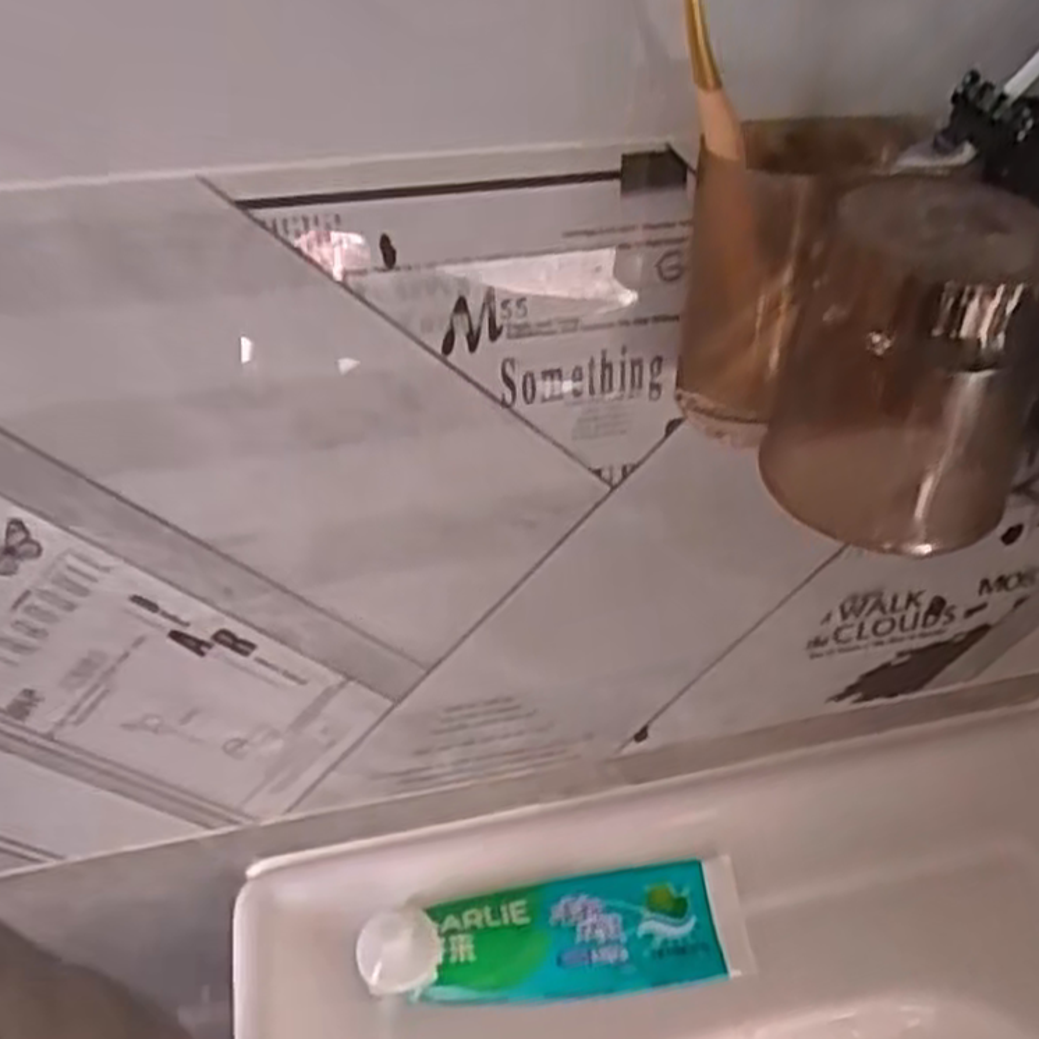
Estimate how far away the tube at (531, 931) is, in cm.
49.8
